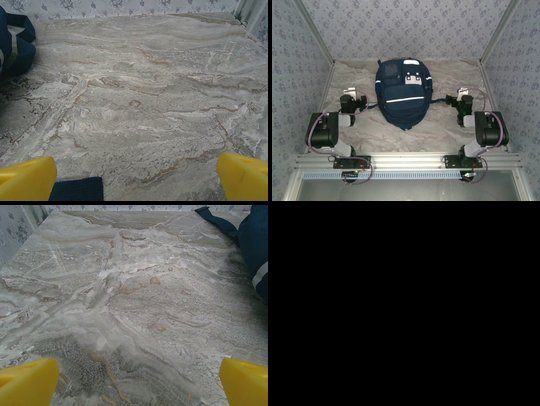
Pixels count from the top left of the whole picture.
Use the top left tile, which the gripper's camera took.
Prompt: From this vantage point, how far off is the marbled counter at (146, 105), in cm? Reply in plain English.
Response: 20.4 cm, roughly.

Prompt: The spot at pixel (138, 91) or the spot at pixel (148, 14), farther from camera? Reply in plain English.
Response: That would be the spot at pixel (148, 14).

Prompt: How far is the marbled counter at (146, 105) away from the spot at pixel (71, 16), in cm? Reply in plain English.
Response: About 33.9 cm apart.

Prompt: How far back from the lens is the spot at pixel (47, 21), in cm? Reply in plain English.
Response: Depth: 36.9 cm.

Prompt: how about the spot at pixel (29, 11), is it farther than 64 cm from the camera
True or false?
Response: false

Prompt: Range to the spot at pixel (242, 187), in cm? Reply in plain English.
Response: 7.4 cm, roughly.

